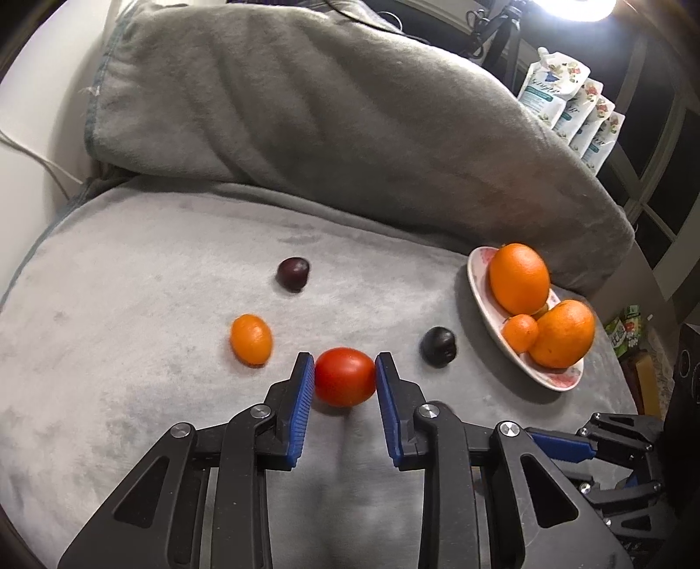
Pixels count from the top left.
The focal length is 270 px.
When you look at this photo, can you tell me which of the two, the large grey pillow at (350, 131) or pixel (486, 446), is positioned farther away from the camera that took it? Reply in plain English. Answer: The large grey pillow at (350, 131) is deeper.
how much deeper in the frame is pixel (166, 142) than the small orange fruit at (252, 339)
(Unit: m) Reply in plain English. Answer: Pixel (166, 142) is farther by 0.041 m.
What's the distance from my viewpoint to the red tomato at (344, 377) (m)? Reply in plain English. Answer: It's roughly 0.120 m from the lens.
